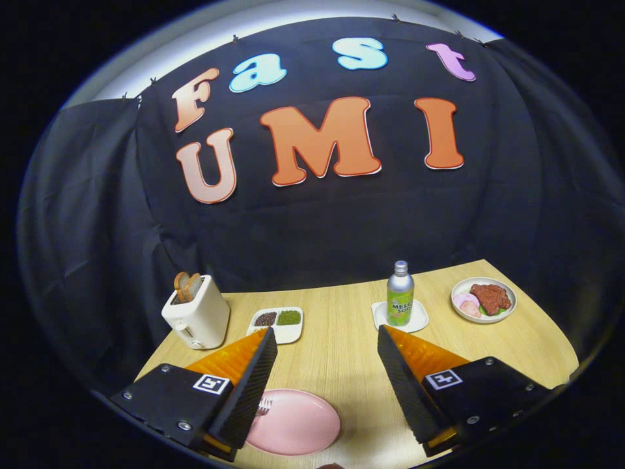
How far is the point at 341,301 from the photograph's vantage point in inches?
25.08

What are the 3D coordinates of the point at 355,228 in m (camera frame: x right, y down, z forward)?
(0.150, -0.023, 0.732)

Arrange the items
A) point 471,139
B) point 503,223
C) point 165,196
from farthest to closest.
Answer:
point 165,196 > point 503,223 > point 471,139

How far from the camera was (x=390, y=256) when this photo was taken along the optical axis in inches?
29.46

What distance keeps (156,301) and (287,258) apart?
743 mm

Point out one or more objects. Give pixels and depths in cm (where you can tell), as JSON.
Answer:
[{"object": "little two-part dish", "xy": [278, 322], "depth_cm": 56.4}, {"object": "food plate", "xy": [483, 299], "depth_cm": 42.7}, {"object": "bench", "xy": [332, 357], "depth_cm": 41.5}, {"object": "bottle", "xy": [399, 295], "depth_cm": 42.2}, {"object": "pink plate", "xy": [300, 427]}, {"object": "toaster", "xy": [197, 311], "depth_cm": 44.3}]

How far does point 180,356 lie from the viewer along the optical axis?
17.42 inches

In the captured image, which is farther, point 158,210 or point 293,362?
point 158,210

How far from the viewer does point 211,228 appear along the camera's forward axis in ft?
2.748

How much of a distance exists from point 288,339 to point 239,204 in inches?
22.07

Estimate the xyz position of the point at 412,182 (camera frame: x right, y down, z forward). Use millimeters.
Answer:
(331, -206, 641)

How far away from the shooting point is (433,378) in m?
0.057

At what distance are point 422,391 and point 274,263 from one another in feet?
2.673

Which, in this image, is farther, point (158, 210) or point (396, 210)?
point (158, 210)

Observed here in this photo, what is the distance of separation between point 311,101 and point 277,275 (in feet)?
2.533

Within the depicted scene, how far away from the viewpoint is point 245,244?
832 millimetres

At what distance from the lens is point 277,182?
2.329 ft

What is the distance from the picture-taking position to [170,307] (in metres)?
0.445
